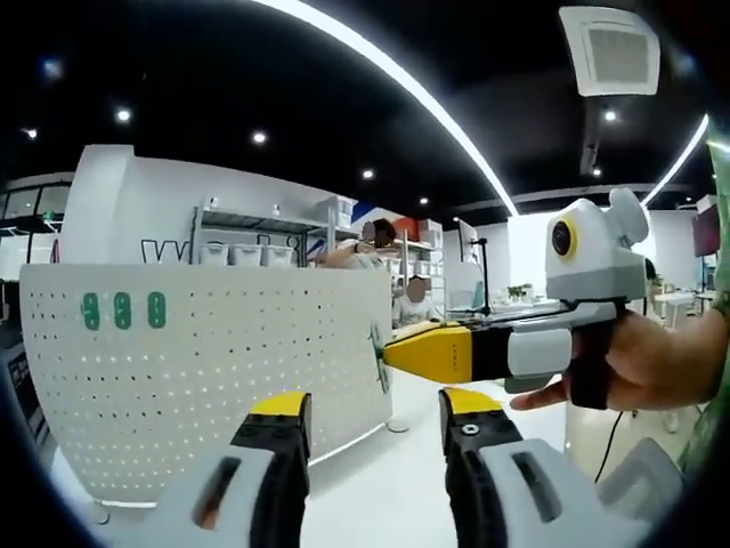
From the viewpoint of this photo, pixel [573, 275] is 0.11 metres away.
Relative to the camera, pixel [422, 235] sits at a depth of 5.03 metres.
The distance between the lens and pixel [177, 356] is 0.22 metres.
